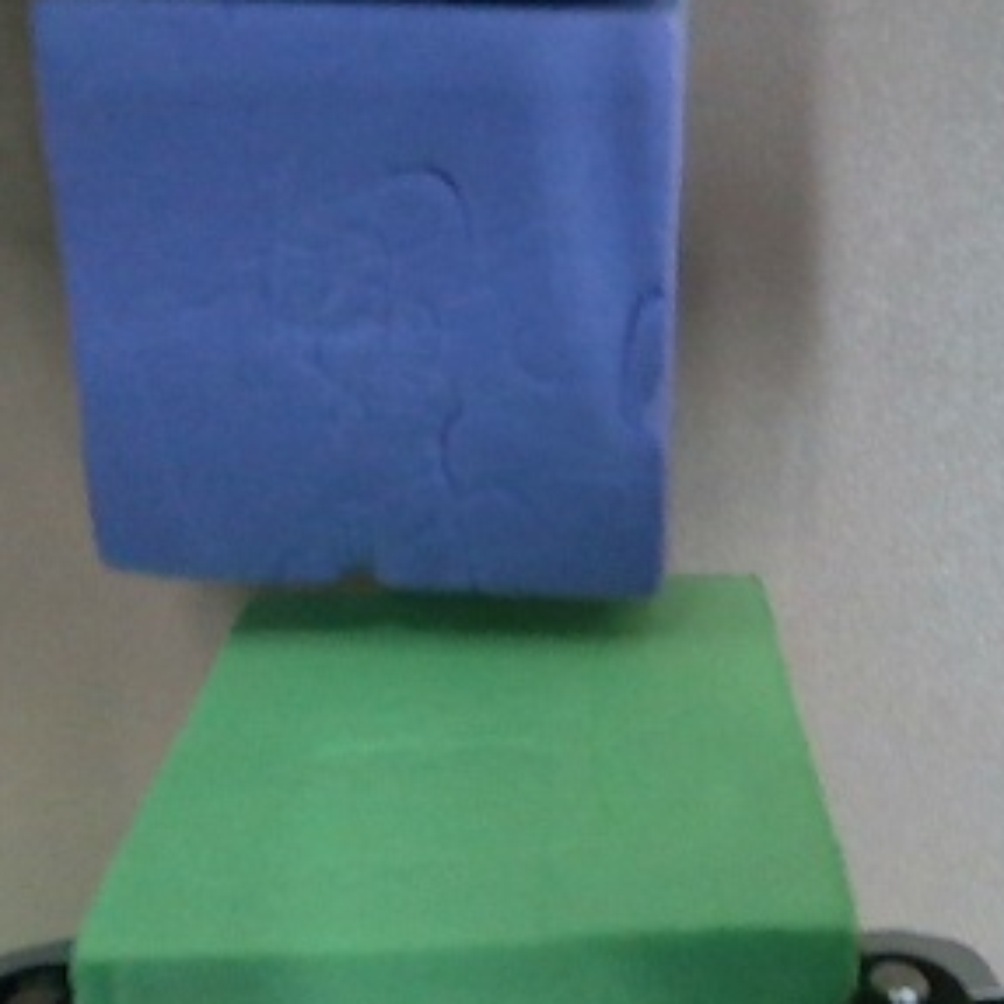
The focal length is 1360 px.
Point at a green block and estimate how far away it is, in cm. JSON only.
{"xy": [470, 876], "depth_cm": 10.8}
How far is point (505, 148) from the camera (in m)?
0.12
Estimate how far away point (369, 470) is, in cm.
13.4
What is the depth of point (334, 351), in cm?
13.0
